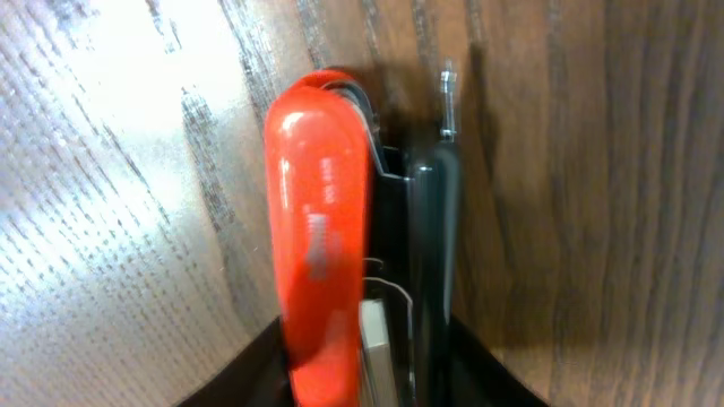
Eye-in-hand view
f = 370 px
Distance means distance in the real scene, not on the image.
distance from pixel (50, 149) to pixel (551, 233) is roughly 11 cm
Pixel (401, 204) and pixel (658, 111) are 5 cm apart.
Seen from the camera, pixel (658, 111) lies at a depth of 7 cm.
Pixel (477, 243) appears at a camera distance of 8 cm.
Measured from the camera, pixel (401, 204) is 8 cm away.
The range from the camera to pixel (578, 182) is 8 cm.
